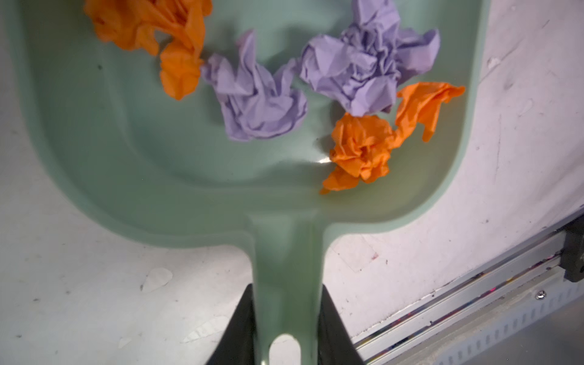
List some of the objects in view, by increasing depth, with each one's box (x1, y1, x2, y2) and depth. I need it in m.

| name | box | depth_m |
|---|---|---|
| crumpled orange paper | [84, 0, 212, 100] | 0.069 |
| crumpled purple paper | [201, 30, 308, 141] | 0.080 |
| crumpled purple paper | [300, 0, 440, 116] | 0.081 |
| crumpled orange paper | [321, 82, 465, 194] | 0.087 |

